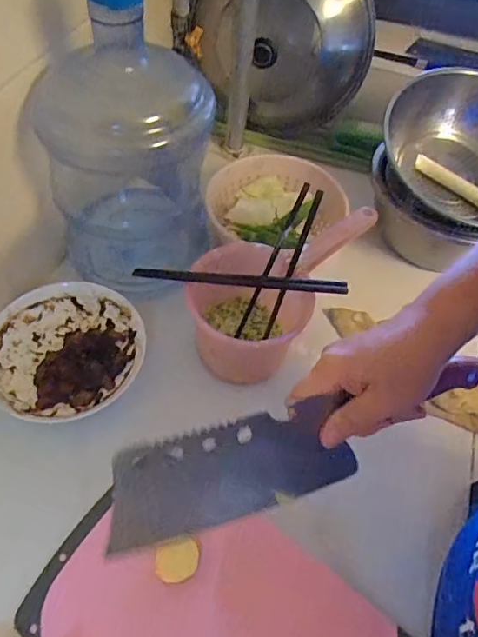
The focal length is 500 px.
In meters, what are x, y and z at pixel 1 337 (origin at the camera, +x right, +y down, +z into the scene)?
(-0.299, 0.023, 0.627)

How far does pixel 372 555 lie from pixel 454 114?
0.617 metres

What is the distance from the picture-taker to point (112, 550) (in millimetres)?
335

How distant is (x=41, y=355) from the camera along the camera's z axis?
0.631m

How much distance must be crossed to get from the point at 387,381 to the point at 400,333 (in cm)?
3.3

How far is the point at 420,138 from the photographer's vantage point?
2.545 feet

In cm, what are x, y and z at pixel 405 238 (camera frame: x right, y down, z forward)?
(23.5, -11.5, 71.7)

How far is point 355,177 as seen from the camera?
0.887 m

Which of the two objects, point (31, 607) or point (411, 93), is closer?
point (31, 607)

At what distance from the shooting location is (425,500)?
23.79 inches

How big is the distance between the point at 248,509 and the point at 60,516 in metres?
0.277

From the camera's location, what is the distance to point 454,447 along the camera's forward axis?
62.5 cm

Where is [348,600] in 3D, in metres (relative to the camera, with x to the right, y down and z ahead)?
(0.107, 0.277, 0.520)

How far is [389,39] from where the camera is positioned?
90.1cm

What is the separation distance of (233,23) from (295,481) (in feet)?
2.151

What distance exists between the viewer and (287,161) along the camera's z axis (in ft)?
2.566

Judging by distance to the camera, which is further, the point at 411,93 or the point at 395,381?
the point at 411,93

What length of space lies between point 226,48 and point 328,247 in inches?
15.00

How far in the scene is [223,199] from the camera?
774 mm

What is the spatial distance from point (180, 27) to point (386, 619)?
71.1 centimetres

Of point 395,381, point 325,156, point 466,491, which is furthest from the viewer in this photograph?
point 325,156

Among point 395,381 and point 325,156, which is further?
point 325,156

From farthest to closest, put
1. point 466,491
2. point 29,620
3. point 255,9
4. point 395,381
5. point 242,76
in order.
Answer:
point 242,76 → point 255,9 → point 466,491 → point 29,620 → point 395,381
